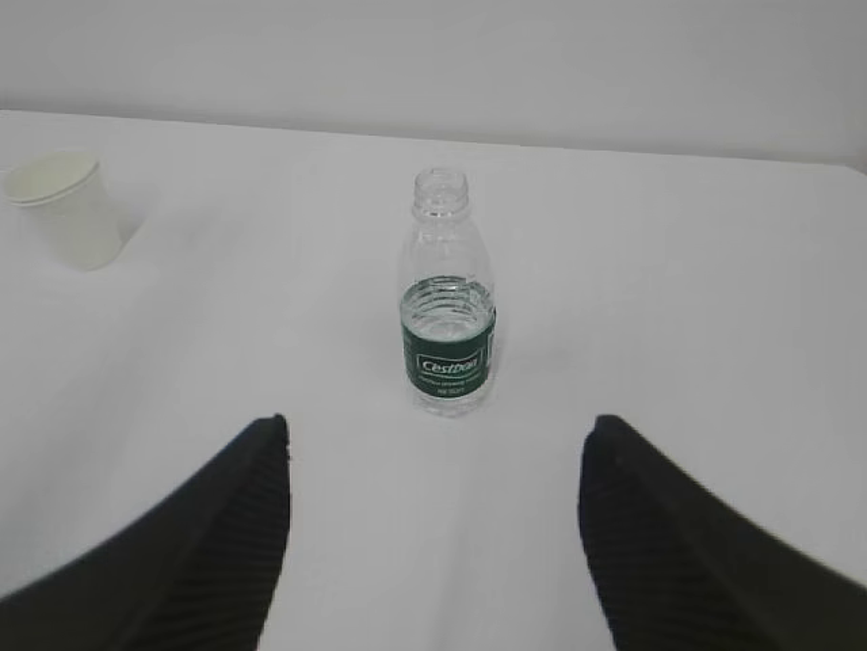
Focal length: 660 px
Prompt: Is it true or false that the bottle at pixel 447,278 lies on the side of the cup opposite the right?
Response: false

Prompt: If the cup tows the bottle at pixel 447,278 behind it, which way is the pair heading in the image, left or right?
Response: left

